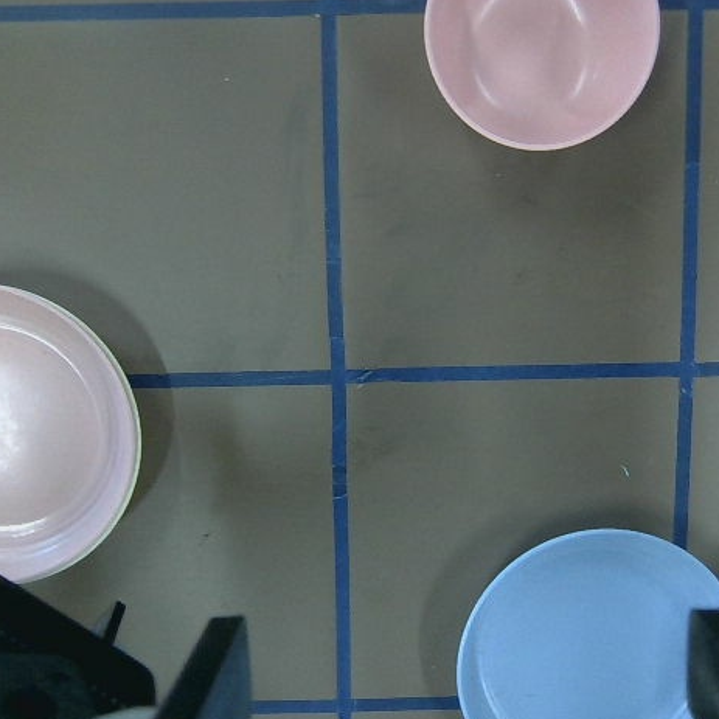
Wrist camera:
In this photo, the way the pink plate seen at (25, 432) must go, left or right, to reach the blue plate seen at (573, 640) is right.
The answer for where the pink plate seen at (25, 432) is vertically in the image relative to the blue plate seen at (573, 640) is up.
